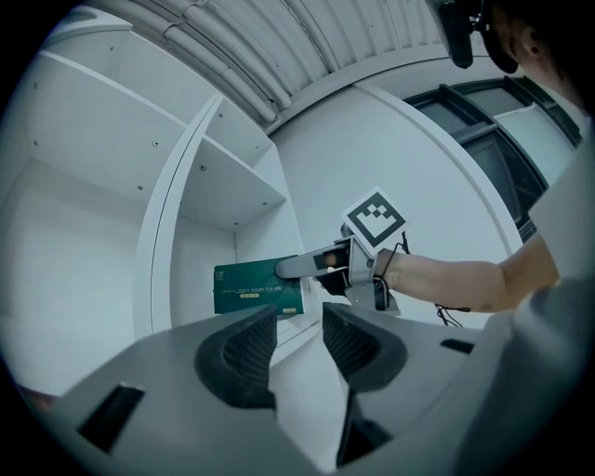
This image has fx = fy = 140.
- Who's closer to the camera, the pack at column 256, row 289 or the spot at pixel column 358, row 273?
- the spot at pixel column 358, row 273
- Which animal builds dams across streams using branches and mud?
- The beaver
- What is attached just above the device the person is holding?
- A square black-and-white marker
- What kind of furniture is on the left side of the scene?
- White shelving with open compartments
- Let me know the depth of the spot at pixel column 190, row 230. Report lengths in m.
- 0.341 meters
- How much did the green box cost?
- The photo doesn't show what it cost, so I can't tell.
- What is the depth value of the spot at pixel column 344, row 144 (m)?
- 0.770 meters
